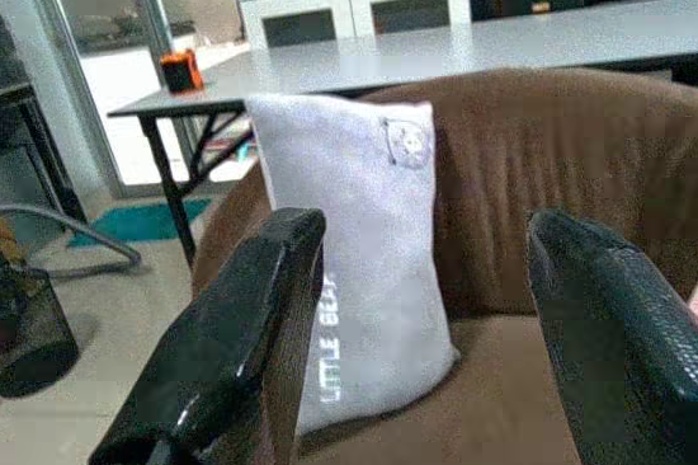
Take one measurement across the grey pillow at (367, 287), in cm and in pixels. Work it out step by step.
Physical span: about 39.0 cm
Endpoints: (337, 99), (388, 411)
Span in the image = sqrt((388 - 337)^2 + (411 - 99)^2) = 316 px
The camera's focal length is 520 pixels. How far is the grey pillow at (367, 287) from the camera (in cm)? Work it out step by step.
Depth = focal length * physical span / span in the image = 520 * 39.0 / 316 = 64.2 cm
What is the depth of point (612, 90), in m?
0.77
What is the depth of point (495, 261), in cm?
79.9
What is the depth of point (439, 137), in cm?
80.8
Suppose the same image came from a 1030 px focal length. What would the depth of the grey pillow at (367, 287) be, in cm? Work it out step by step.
Depth = focal length * physical span / span in the image = 1030 * 39.0 / 316 = 127.1 cm
